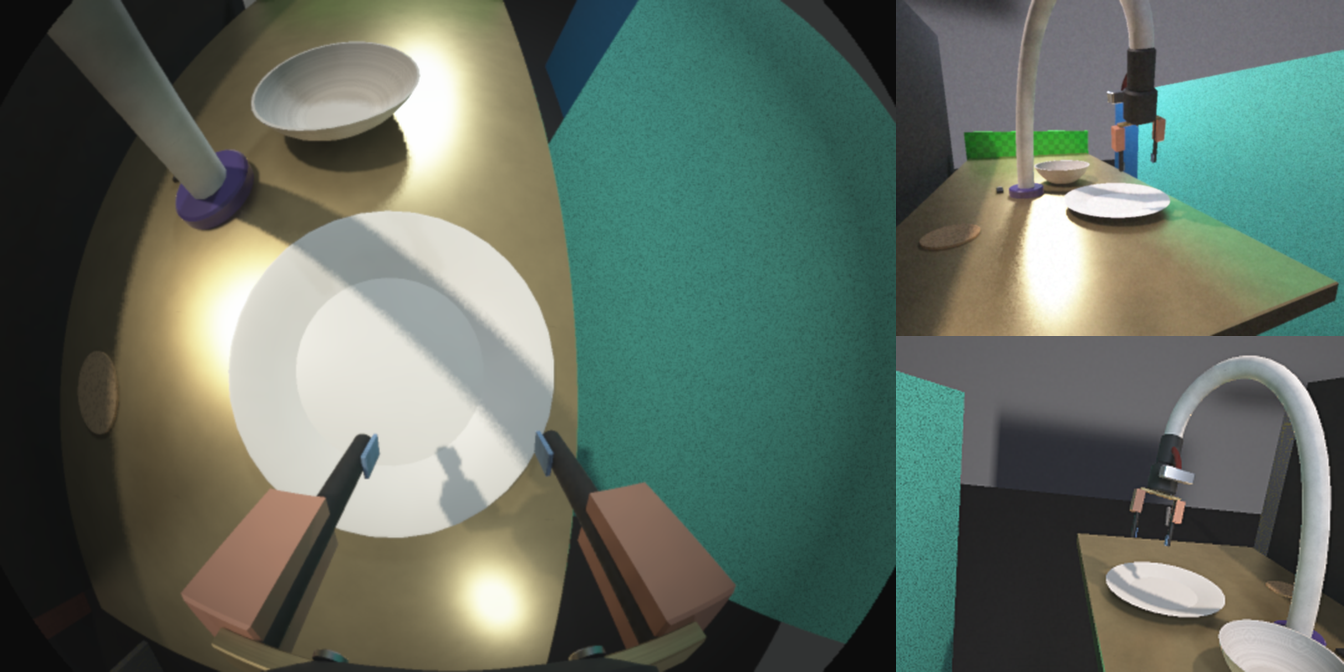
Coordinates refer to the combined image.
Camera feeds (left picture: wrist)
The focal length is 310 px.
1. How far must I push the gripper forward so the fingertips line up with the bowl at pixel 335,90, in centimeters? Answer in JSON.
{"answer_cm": 18.4}
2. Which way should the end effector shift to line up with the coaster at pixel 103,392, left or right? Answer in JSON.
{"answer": "left"}
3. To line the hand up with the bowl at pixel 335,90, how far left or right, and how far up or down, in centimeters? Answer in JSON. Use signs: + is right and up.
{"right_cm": -14.2, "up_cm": 31.8}
